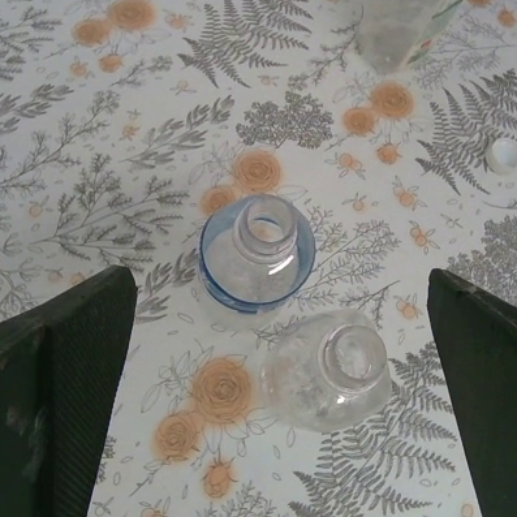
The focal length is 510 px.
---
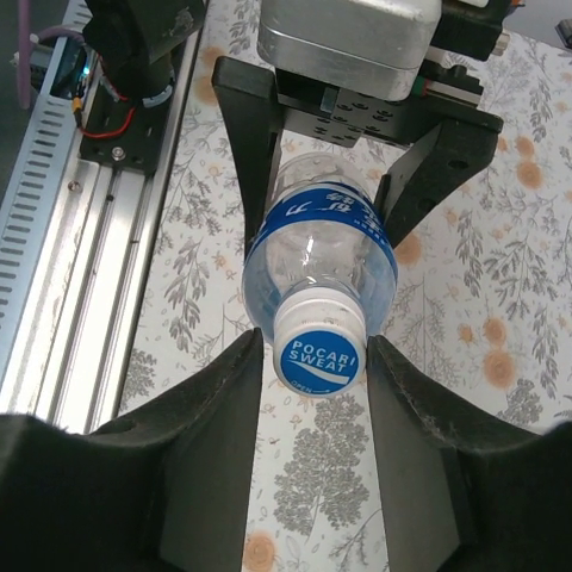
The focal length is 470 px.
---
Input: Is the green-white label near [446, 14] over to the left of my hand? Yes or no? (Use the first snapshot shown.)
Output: no
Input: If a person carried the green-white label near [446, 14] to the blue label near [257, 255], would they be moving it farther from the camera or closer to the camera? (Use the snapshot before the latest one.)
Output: closer
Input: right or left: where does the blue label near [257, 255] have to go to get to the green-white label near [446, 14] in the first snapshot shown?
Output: right
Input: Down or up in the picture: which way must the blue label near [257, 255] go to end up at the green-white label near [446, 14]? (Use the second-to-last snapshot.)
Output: up
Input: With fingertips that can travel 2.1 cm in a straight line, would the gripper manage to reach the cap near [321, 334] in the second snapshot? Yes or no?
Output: yes
